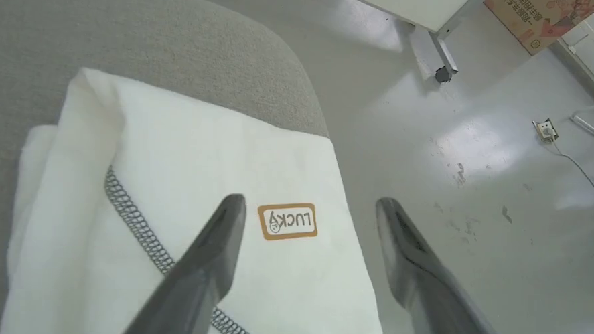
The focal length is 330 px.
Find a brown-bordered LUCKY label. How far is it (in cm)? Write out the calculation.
Location: (288, 219)
Opposite edges: (286, 204), (289, 238)
Span in the image = sqrt((289 - 286)^2 + (238 - 204)^2) = 34 px
True span: about 2.0 cm
Distance = focal length * true span / span in the image = 330 * 2.0 / 34 = 19.4 cm
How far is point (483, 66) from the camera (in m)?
1.532
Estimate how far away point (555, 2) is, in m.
1.827
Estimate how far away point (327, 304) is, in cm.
19.1
